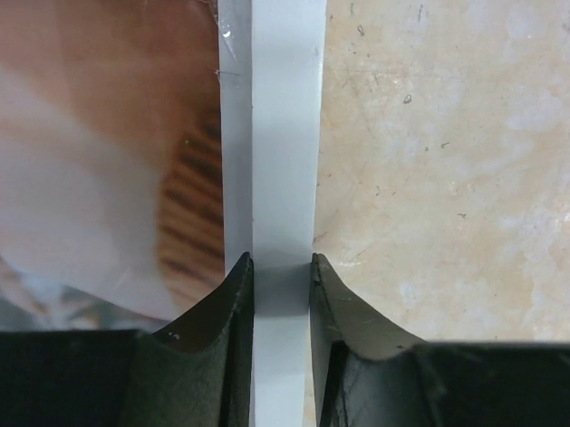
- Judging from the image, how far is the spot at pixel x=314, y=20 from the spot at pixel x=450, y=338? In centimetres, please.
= 15.0
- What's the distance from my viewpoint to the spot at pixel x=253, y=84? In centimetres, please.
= 10.9
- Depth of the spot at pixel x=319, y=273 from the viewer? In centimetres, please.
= 12.1
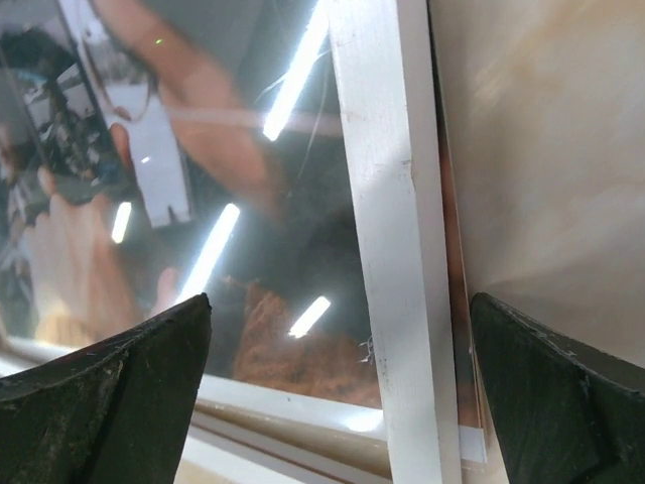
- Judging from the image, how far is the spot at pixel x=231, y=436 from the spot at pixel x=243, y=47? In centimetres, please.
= 18.9
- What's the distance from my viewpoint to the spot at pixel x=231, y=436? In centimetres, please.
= 23.3
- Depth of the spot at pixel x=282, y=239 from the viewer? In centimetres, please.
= 17.8
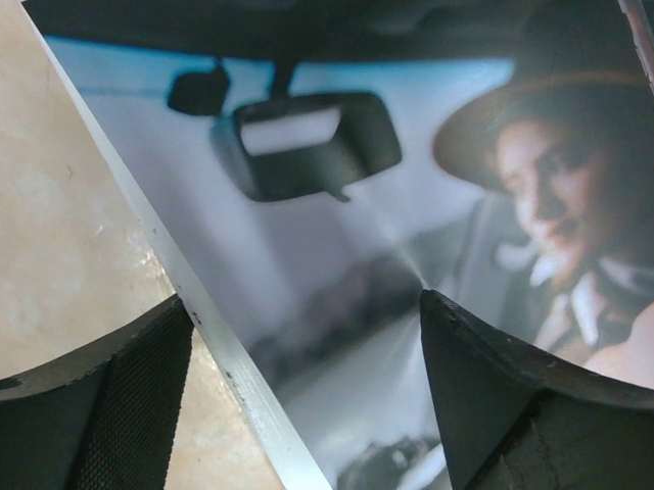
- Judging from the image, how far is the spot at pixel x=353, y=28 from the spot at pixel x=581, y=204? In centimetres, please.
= 9.5
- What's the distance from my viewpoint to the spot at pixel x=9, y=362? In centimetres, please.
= 16.0
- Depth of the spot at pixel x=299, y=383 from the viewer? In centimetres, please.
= 15.2
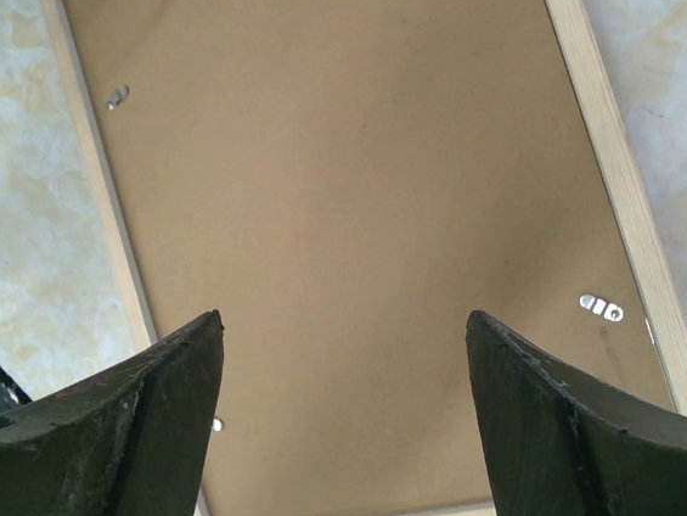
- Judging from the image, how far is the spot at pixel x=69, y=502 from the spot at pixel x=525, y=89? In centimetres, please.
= 28.8
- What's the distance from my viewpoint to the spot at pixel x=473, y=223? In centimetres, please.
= 30.5
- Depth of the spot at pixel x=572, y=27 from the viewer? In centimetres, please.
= 27.5
